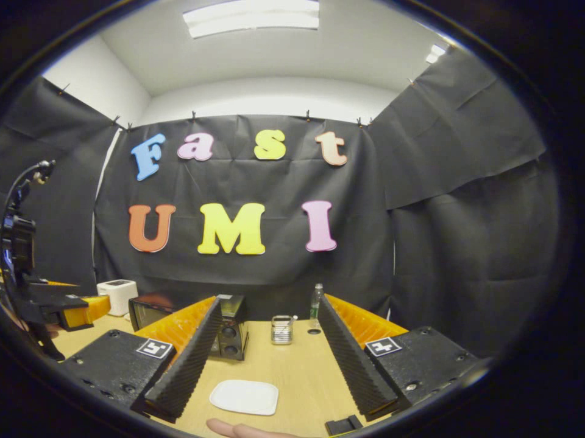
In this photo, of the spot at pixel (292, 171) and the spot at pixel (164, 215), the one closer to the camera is the spot at pixel (164, 215).
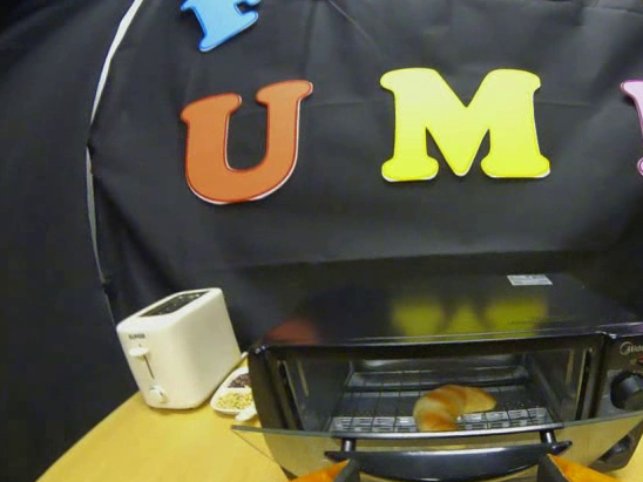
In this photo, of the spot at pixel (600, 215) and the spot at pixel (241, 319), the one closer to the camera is the spot at pixel (600, 215).
